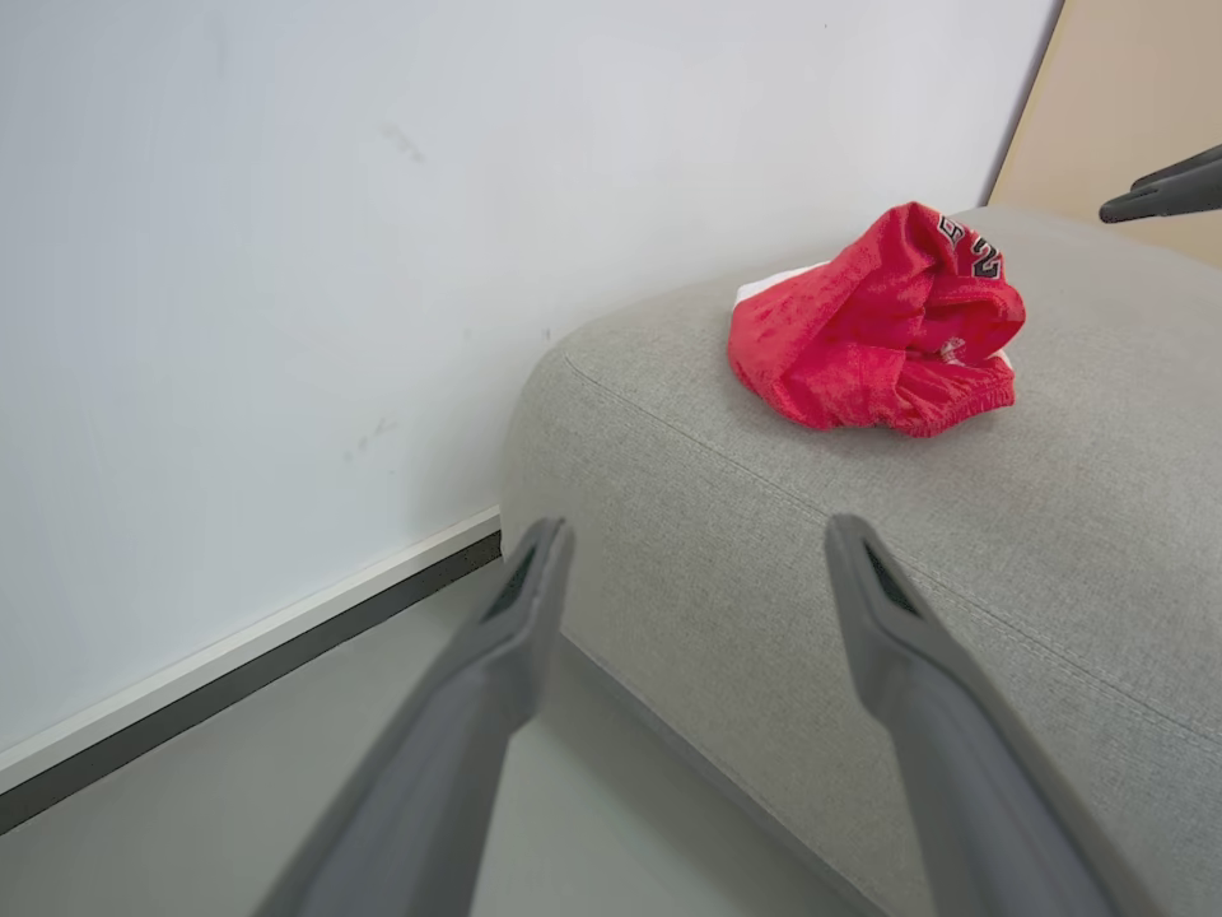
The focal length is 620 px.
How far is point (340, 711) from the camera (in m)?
0.541
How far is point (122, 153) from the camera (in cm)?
31.7
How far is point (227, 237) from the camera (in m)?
0.374
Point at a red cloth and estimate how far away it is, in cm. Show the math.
Location: (866, 341)
Opposite edges: (779, 413), (1002, 275)
Size in the image = sqrt((1002 - 779)**2 + (413 - 275)**2) = 262 px
Real size ~ 15.5 cm
Depth = focal length * real size / size in the image = 620 * 15.5 / 262 = 36.7 cm
